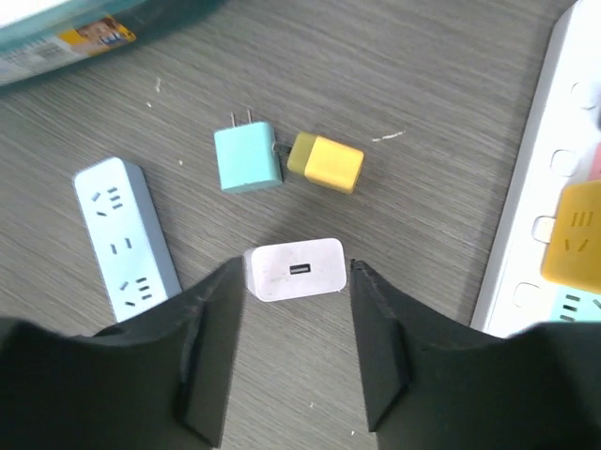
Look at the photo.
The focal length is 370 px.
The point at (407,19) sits 26.4 centimeters from the camera.
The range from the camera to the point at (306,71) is 27.5 centimeters.
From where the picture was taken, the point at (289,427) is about 26.8 centimeters away.
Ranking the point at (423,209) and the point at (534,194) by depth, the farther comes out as the point at (423,209).
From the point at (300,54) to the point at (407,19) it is 8.1 centimeters.
